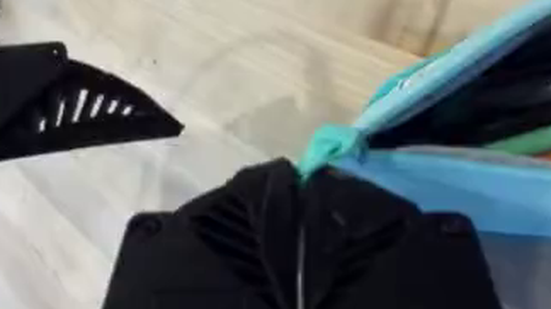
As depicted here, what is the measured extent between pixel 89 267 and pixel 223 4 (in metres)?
0.233

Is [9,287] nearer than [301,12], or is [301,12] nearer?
[301,12]

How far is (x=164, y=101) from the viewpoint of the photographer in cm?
46.5

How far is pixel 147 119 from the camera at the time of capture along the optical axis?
0.287 metres

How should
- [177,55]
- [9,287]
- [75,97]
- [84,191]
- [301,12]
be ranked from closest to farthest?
[75,97] < [301,12] < [177,55] < [84,191] < [9,287]

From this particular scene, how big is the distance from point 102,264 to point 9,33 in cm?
28.8

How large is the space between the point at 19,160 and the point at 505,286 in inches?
18.14

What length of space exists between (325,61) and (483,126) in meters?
0.132

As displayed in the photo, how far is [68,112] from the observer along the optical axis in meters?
0.272

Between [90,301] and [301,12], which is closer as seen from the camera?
[301,12]

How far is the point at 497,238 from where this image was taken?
0.294 m

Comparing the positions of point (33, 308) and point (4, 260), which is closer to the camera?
point (33, 308)

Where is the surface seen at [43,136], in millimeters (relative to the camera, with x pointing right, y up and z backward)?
(-99, 8, -269)

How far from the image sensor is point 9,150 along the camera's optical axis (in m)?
0.268

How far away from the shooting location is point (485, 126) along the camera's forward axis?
26.2cm

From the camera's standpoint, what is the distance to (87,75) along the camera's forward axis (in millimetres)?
272

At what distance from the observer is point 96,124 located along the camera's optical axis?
0.911 ft

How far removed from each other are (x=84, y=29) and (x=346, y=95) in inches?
11.39

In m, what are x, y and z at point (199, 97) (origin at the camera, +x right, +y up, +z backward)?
(-0.053, 0.041, -0.440)

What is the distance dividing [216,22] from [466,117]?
228 mm

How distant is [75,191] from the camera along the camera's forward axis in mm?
524

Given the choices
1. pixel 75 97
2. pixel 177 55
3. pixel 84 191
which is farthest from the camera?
pixel 84 191

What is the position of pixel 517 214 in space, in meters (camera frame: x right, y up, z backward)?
(0.090, -0.022, -0.228)
